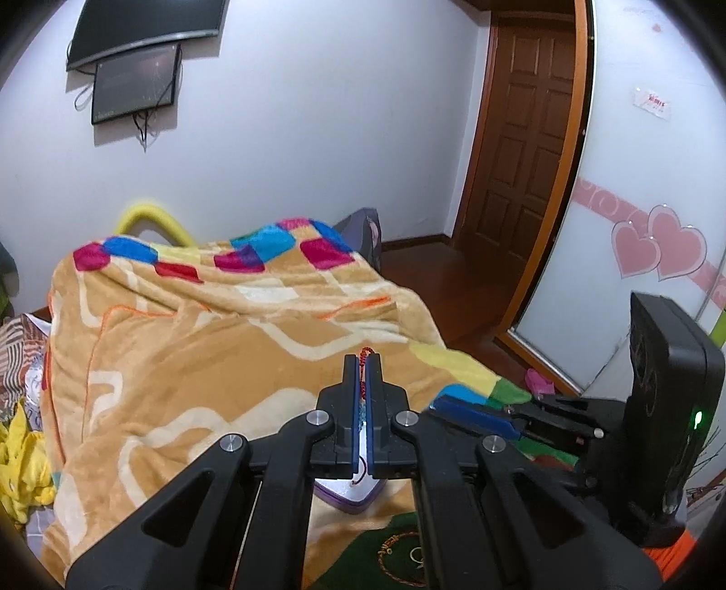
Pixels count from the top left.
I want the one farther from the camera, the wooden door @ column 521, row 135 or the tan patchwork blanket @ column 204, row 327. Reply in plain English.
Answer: the wooden door
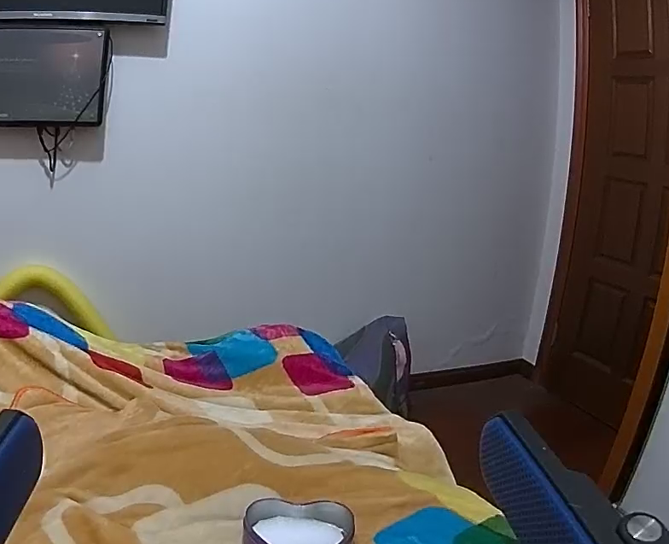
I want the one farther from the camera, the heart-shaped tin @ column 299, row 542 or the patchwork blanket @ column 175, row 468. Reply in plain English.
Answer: the patchwork blanket
